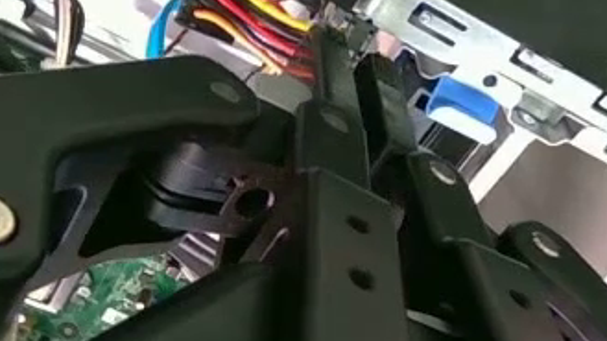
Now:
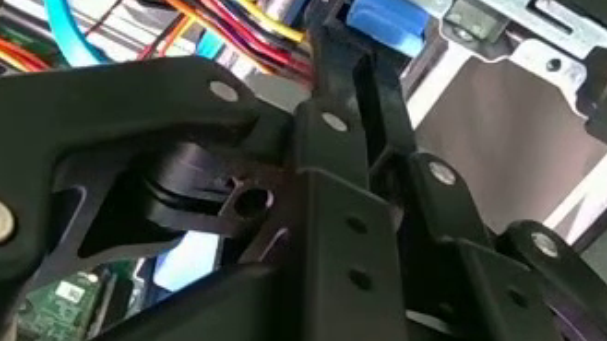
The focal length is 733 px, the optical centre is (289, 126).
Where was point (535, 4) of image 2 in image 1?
[600, 103]
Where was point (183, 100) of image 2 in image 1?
on the gripper
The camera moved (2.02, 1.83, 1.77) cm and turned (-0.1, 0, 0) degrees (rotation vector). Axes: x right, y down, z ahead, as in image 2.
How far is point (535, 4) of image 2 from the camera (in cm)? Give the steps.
Same point in image 1: (600, 103)
Lens distortion: small
Corrected for the turn = (600, 103) rotated by (0.1, 0, 0) degrees = (600, 102)
Disparity in y = 102 - 4 = 98 px
Pixels from centre = 102 - 126 = -24 px
Depth = (focal length * move down - pixels from centre * move ahead) / disparity = (733 * 1.83 - (-24) * 1.77) / 98 = (1341.39 - (-42.48)) / 98 = 1383.87 / 98 = 14.1 cm
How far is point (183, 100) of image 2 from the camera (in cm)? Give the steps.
Same point in image 1: it moves with the camera, so can't triangulate
Depth by eye: about 10.6 cm
